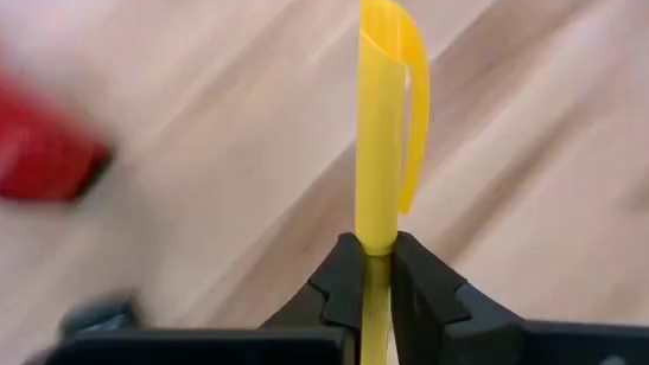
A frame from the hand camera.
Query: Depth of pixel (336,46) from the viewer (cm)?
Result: 21.1 cm.
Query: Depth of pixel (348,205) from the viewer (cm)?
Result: 21.0 cm.
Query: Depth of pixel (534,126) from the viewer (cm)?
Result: 22.5 cm.
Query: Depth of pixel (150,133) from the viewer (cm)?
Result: 19.7 cm.
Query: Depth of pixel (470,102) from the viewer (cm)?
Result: 22.0 cm.
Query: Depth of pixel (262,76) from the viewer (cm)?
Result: 20.5 cm.
